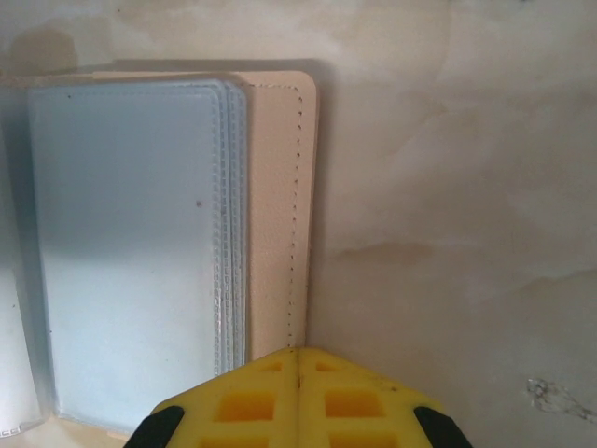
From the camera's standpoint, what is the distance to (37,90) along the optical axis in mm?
95

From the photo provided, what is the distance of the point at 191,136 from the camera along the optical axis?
0.282 feet

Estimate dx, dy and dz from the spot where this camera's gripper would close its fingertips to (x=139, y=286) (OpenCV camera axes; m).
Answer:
(-0.043, -0.020, 0.003)

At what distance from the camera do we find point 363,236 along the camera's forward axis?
86 millimetres

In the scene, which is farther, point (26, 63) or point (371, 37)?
point (26, 63)

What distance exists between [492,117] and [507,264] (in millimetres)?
31

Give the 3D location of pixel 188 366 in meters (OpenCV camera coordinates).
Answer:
(-0.029, 0.037, 0.097)

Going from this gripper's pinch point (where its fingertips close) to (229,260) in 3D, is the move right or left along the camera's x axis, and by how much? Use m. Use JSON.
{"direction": "left", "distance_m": 0.018}

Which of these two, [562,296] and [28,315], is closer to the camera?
[562,296]

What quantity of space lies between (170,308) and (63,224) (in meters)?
0.04

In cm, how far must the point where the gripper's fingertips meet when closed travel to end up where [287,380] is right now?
2.1

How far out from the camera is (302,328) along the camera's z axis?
0.09 m

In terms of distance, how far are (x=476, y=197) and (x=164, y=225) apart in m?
0.07

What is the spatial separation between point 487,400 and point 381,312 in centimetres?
3.1

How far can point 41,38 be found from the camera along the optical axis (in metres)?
0.10

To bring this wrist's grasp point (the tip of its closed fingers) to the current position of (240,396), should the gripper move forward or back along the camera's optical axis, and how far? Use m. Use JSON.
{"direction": "back", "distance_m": 0.023}

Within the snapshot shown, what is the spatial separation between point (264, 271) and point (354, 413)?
0.04 metres

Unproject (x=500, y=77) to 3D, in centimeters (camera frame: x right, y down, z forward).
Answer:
(4.0, -3.0, 7.3)

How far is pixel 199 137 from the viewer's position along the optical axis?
8.6 cm

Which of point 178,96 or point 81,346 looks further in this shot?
point 81,346

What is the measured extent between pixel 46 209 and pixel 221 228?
5.3cm

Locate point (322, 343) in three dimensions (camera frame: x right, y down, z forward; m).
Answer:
(0.006, 0.029, 0.092)

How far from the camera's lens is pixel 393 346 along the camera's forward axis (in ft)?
0.29

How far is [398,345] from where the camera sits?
0.09m

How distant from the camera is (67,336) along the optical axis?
10.7 cm
